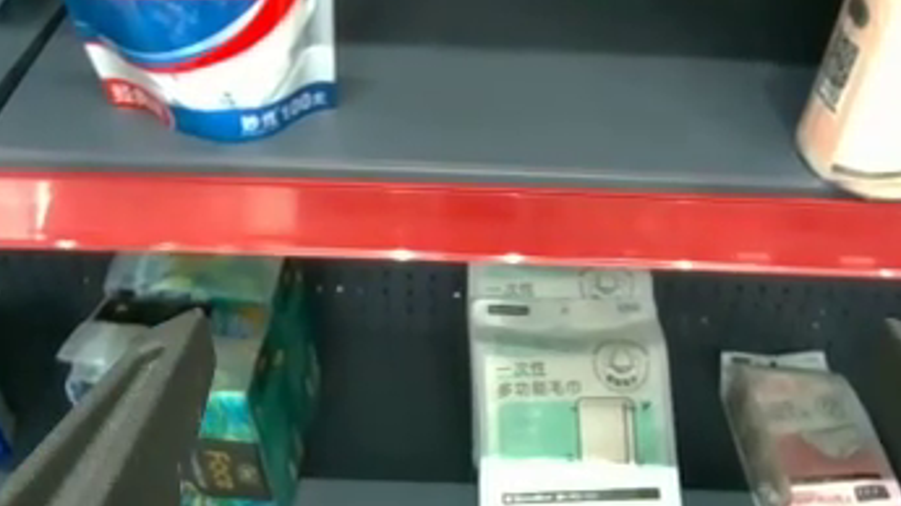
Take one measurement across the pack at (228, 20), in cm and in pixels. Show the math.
True span ≈ 12.5 cm
Edges: (74, 20), (332, 20)
Apparent span = 332 − 74 = 258 px
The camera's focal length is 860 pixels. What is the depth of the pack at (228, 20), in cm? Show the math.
Depth = focal length × true span / apparent span = 860 × 12.5 / 258 = 41.7 cm
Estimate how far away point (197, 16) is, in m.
0.401
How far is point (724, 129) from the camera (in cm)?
47.1
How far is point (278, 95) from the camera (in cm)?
43.7
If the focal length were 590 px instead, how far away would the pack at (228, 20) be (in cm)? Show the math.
Depth = focal length × true span / apparent span = 590 × 12.5 / 258 = 28.6 cm
